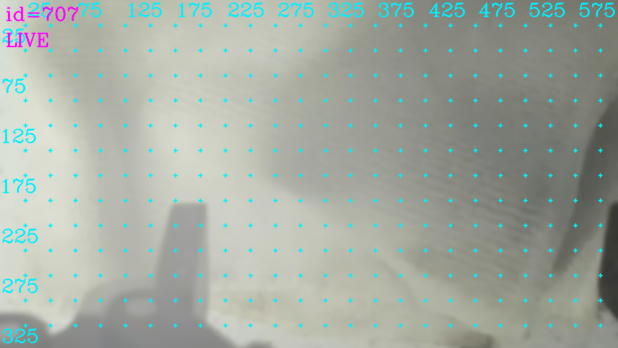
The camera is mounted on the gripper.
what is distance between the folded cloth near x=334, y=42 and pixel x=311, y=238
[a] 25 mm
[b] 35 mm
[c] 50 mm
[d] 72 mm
c
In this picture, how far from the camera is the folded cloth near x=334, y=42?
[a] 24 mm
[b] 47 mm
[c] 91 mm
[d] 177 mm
d
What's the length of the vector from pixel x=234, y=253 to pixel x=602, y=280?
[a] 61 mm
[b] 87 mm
b
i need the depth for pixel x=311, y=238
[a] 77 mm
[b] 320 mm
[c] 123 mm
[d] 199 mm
d
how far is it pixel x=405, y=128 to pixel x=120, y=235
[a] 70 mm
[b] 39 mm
a
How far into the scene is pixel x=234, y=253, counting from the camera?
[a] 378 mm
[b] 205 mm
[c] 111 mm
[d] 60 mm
b
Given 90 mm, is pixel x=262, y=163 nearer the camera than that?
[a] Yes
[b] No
b
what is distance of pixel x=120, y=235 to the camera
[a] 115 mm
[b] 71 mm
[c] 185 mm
c
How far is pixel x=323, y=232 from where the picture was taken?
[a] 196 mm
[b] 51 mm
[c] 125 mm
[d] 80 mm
a
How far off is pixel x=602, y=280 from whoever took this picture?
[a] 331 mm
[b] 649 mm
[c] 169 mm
c
